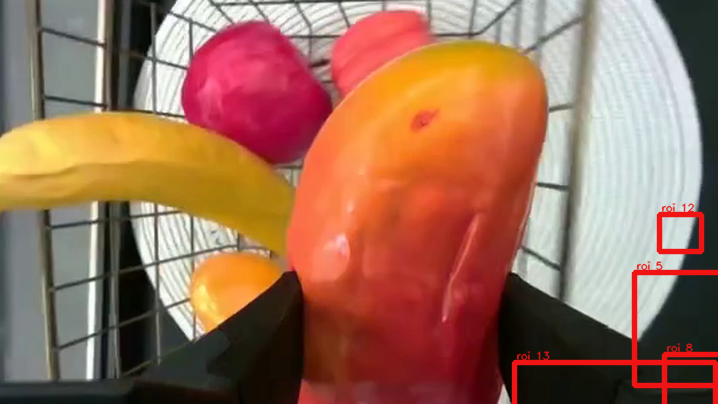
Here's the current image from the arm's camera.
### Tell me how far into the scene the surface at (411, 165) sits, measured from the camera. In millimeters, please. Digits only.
82

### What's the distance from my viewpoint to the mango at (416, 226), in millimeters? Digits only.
84

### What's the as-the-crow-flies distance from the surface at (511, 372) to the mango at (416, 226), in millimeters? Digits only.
38

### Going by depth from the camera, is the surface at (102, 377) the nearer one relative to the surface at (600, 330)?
no

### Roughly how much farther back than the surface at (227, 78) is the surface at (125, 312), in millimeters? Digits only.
106

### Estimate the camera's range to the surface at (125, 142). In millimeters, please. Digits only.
167

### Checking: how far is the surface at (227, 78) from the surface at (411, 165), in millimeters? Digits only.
160

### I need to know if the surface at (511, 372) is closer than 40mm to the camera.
no

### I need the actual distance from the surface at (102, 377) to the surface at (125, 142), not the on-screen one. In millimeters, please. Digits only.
239

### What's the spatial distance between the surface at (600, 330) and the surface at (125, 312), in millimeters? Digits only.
333

